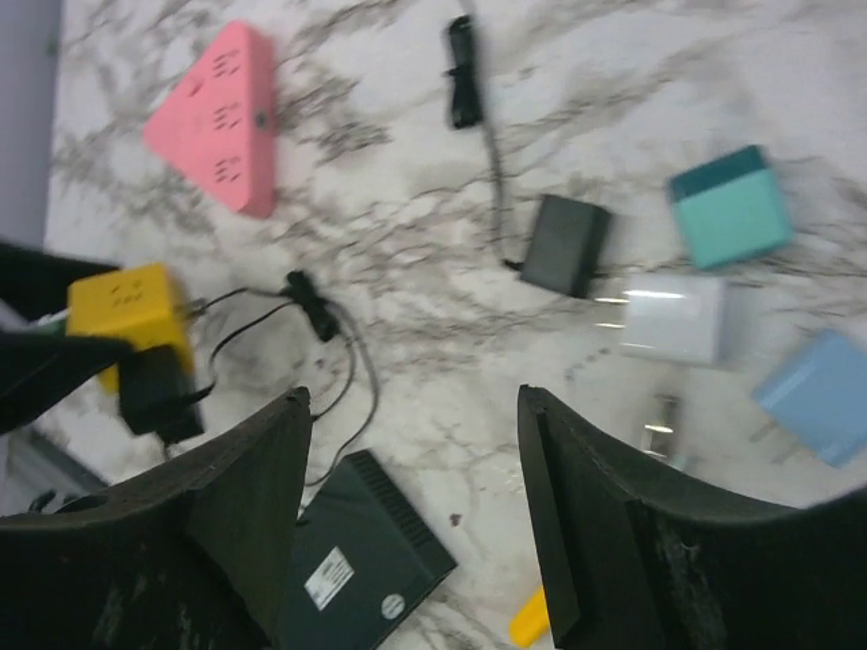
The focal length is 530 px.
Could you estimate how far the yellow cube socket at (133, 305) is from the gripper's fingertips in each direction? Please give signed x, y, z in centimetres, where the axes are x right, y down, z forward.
(-18.5, -3.4, 18.1)
